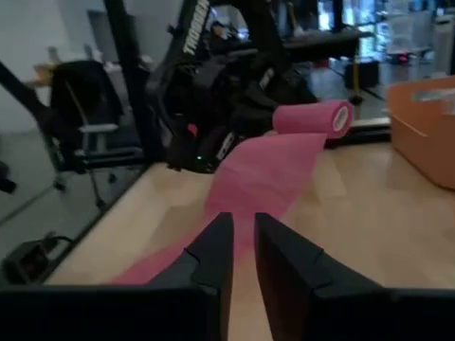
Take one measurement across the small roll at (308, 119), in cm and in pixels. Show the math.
True span ≈ 9.0 cm
Endpoints: (273, 119), (352, 119)
Span in the image = 352 - 273 = 79 px
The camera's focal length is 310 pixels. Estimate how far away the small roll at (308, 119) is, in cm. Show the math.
Distance = focal length * true span / span in the image = 310 * 9.0 / 79 = 35.3 cm
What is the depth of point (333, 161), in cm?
60.9
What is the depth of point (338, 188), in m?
0.511
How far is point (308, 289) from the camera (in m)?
0.058
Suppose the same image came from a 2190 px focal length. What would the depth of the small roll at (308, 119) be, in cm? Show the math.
Distance = focal length * true span / span in the image = 2190 * 9.0 / 79 = 249.5 cm
